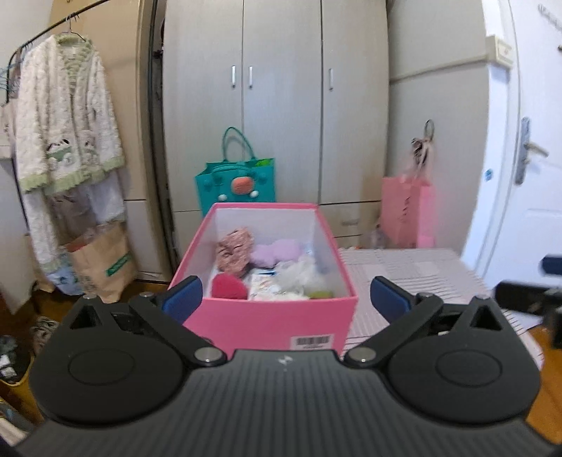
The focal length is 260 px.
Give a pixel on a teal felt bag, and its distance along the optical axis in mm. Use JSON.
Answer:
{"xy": [242, 186], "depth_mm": 948}

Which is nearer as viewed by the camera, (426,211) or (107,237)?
(426,211)

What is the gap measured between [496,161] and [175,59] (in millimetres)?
1261

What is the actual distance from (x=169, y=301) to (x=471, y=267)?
93.8 cm

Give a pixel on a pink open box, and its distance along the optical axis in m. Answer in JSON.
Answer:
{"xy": [270, 323], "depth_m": 0.261}

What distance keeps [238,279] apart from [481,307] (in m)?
0.373

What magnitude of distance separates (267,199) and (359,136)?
0.551 metres

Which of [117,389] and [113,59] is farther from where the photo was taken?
[113,59]

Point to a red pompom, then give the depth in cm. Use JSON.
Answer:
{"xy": [228, 287], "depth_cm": 38.6}

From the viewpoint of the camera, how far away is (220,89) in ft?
3.273

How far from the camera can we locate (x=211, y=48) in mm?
921

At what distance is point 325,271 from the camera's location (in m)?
0.407

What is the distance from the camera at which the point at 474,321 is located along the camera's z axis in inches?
2.67

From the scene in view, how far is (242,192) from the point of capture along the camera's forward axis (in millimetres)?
961

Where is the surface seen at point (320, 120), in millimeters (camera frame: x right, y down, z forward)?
(163, -431, 1120)

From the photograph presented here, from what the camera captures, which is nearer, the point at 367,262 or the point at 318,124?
the point at 367,262

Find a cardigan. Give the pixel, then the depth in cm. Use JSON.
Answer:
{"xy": [67, 123], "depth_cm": 70.3}

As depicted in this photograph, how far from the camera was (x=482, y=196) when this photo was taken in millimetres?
627

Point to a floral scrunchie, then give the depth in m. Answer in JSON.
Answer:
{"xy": [234, 251], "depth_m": 0.447}

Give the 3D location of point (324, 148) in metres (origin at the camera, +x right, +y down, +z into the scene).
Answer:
(0.184, -0.311, 1.172)

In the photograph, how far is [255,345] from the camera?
0.904 ft

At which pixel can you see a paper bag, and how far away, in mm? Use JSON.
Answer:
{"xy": [102, 260], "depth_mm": 977}

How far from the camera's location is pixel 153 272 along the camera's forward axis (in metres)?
1.390
